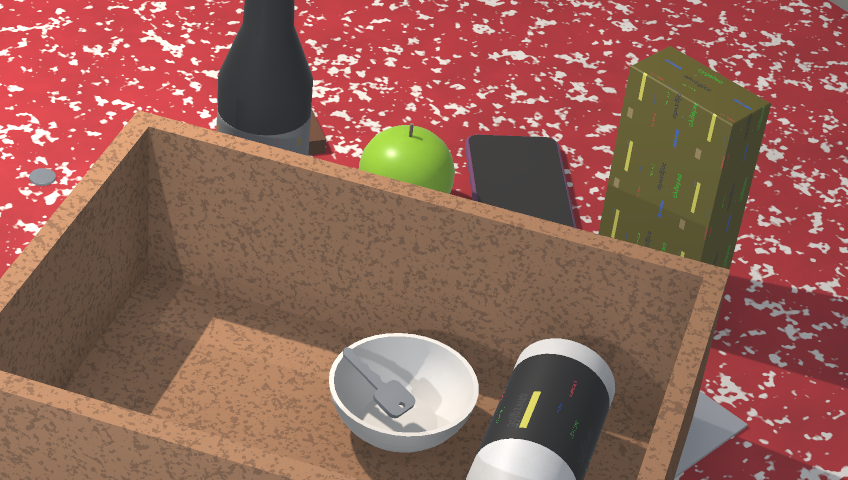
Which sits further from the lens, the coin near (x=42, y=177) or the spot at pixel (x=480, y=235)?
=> coin near (x=42, y=177)
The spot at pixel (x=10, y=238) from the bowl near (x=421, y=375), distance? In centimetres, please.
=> 30.4
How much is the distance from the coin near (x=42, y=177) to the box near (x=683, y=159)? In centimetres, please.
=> 45.0
